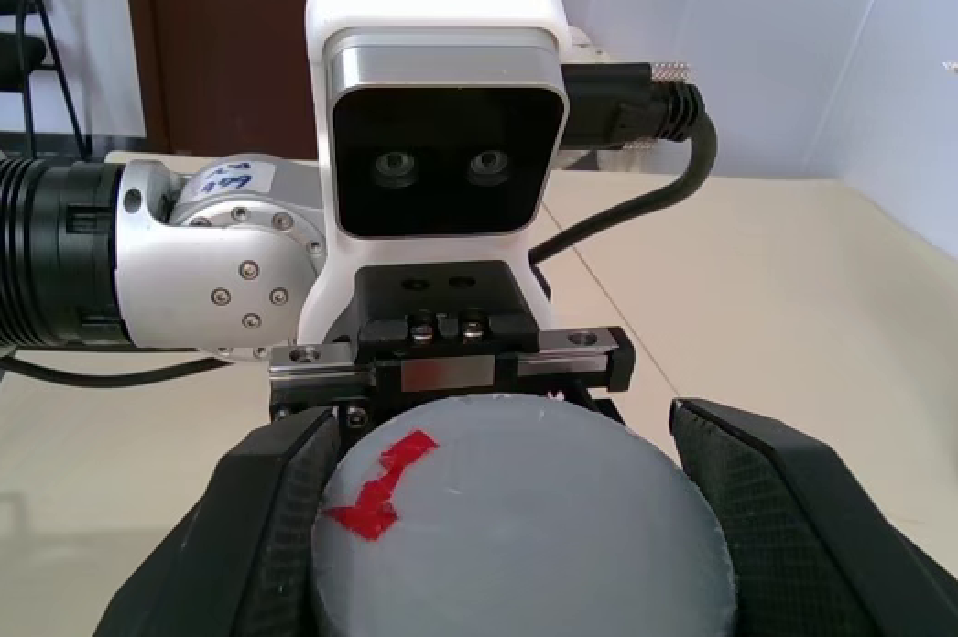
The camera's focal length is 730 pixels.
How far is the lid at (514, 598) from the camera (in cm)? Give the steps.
Physical size ≈ 4.4 cm
Edges: (315, 598), (735, 598)
Apparent size = 735 - 315 = 420 px
Distance from the camera = focal length * physical size / apparent size = 730 * 4.4 / 420 = 7.6 cm
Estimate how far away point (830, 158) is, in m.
0.853
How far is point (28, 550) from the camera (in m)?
0.311
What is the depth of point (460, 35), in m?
0.122
